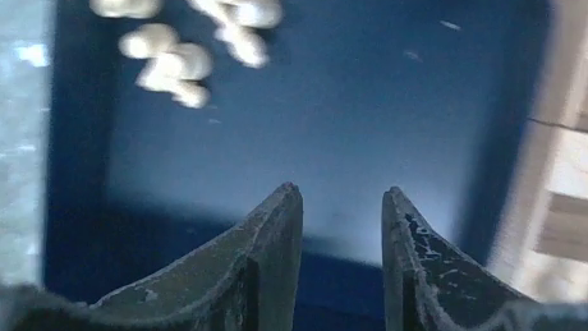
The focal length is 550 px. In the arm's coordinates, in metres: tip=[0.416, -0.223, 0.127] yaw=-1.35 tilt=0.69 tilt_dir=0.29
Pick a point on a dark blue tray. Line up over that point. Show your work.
Dark blue tray: pixel (386, 104)
Going straight down, the gripper lands at: (364, 114)
Error right in the picture ≈ 0.010 m
Error up in the picture ≈ 0.006 m
Picture right, in the arm's axes = (cos(yaw), sin(yaw)) = (cos(-1.35), sin(-1.35)) = (0.219, -0.976)
Picture up, in the arm's axes = (-sin(yaw), cos(yaw)) = (0.976, 0.219)
Move = error right * picture right + error up * picture up = 0.010 * (0.219, -0.976) + 0.006 * (0.976, 0.219) = (0.008, -0.008) m
Target = tip + move = (0.416, -0.223) + (0.008, -0.008) = (0.424, -0.231) m
Distance to move = sqrt(0.008^2 + (-0.008)^2) = 0.011 m
Already lined up (within 0.02 m)? 0.011 < 0.02, so yes
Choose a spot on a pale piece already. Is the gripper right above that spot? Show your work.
Pale piece already: pixel (119, 1)
Going straight down, the gripper lands at: (364, 114)
Error right in the picture ≈ -0.101 m
Error up in the picture ≈ 0.050 m
Picture right, in the arm's axes = (cos(yaw), sin(yaw)) = (cos(-1.35), sin(-1.35)) = (0.219, -0.976)
Picture up, in the arm's axes = (-sin(yaw), cos(yaw)) = (0.976, 0.219)
Move = error right * picture right + error up * picture up = -0.101 * (0.219, -0.976) + 0.050 * (0.976, 0.219) = (0.027, 0.110) m
Target = tip + move = (0.416, -0.223) + (0.027, 0.110) = (0.443, -0.113) m
Distance to move = sqrt(0.027^2 + 0.110^2) = 0.113 m
Lined up (within 0.02 m)? 0.113 >= 0.02, so no
